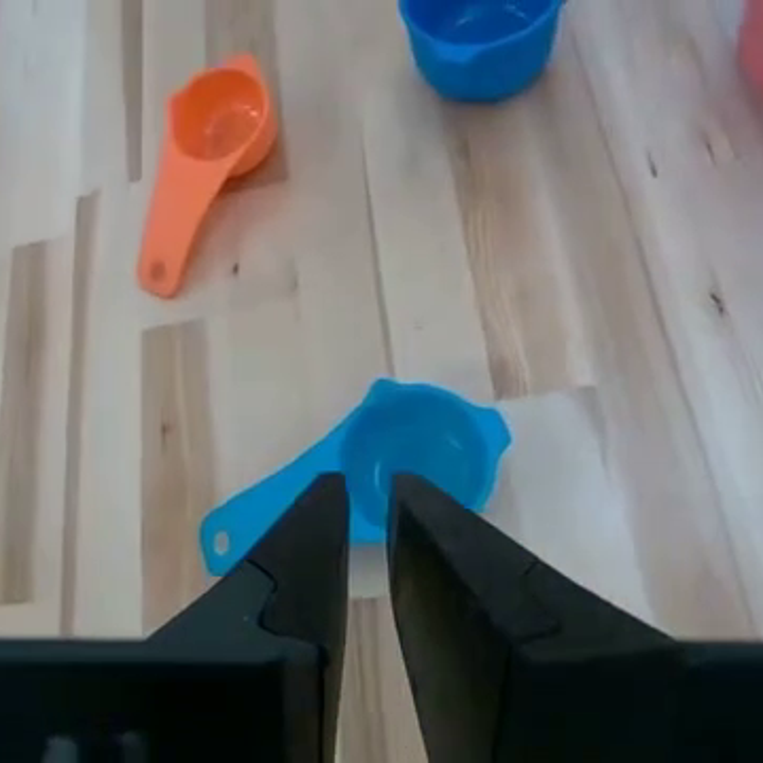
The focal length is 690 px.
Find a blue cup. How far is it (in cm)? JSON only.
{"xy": [475, 51], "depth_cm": 33.2}
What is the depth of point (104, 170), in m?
0.426
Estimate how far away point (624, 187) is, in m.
0.334
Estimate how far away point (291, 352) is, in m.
0.351
